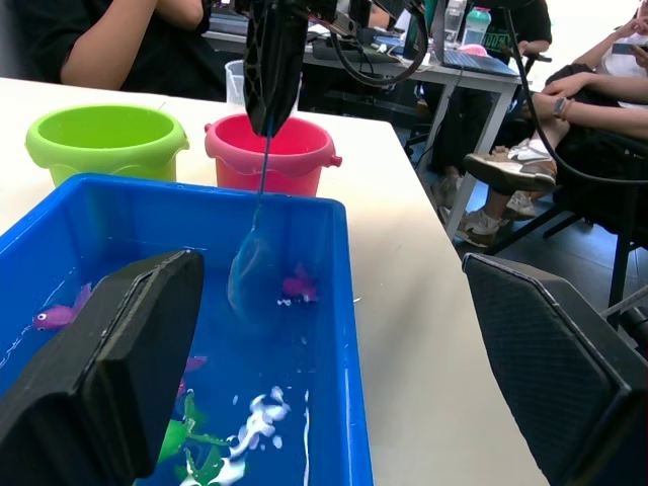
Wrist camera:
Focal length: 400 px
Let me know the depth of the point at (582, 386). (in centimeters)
6.1 centimeters
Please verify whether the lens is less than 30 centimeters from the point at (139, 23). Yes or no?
no
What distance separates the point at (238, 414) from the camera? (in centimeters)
21.1 centimeters
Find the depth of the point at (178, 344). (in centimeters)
8.1 centimeters
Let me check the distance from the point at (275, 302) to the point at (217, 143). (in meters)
0.134 meters
